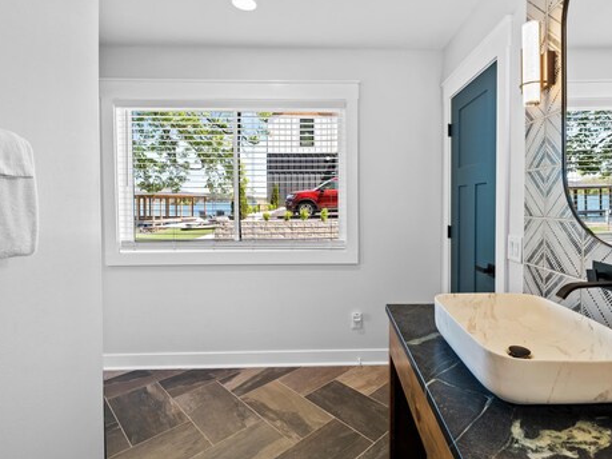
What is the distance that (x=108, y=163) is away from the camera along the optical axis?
8.99ft

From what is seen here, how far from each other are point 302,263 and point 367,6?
174 cm

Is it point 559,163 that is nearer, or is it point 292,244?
point 559,163

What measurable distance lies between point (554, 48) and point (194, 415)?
2552 mm

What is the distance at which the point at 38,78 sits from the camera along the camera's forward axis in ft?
4.12

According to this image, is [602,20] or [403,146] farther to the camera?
[403,146]

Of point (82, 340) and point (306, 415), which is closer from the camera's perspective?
point (82, 340)

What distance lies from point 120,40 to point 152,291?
179cm

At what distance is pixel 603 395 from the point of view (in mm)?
706

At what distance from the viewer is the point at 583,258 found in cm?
112

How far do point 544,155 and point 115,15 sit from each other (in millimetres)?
2501

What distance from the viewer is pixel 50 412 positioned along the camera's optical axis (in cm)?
134

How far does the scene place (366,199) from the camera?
2.62 meters

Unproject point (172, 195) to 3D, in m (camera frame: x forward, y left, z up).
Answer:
(2.76, 0.97, 0.26)

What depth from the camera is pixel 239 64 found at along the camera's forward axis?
2611 millimetres

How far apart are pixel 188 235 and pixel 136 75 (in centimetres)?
122

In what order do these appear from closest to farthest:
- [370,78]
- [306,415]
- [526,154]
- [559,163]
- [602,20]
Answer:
[602,20], [559,163], [526,154], [306,415], [370,78]

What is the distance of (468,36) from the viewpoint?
78.7 inches

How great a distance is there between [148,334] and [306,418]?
4.55 feet

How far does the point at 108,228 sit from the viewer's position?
109 inches

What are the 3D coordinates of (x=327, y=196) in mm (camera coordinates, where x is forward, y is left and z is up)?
(2702, -180, 255)

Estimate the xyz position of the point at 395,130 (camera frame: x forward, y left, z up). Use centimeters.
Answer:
(256, -68, 74)

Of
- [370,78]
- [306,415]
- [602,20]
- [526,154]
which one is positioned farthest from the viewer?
[370,78]
